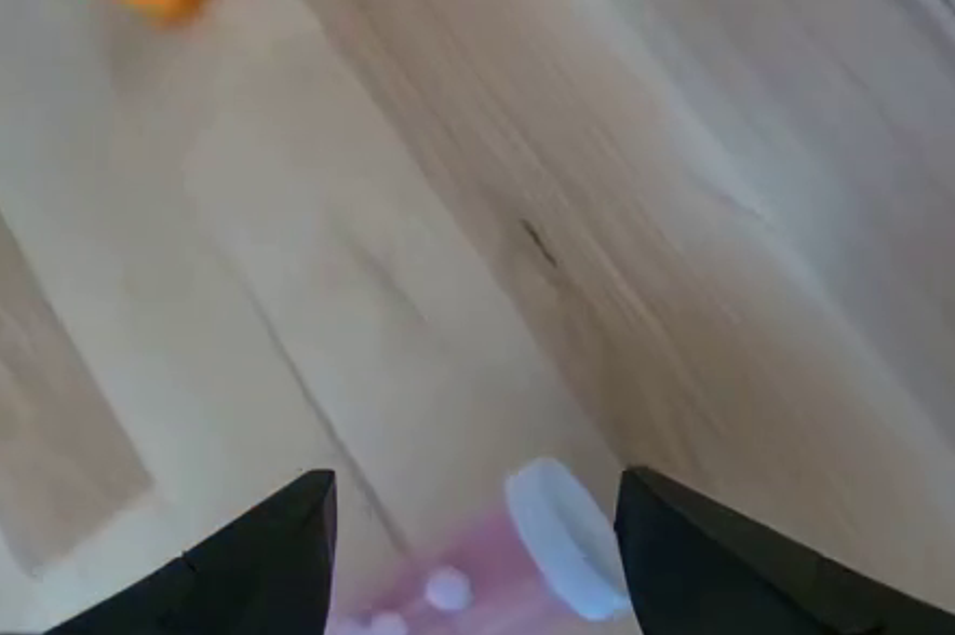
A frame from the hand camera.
Operator: Horizontally in the image, which side of the gripper is the pink bottle on?
A: left
B: right
Robot: B
Operator: Determine whether the gripper fingers lie to the left or right of the white cap located at (x=558, y=515) in image coordinates.
A: left
B: right
Robot: A
Operator: Would the gripper's fingertips stop short of the pink bottle on a forward move of 30 millimetres?
A: Yes
B: No
Robot: B
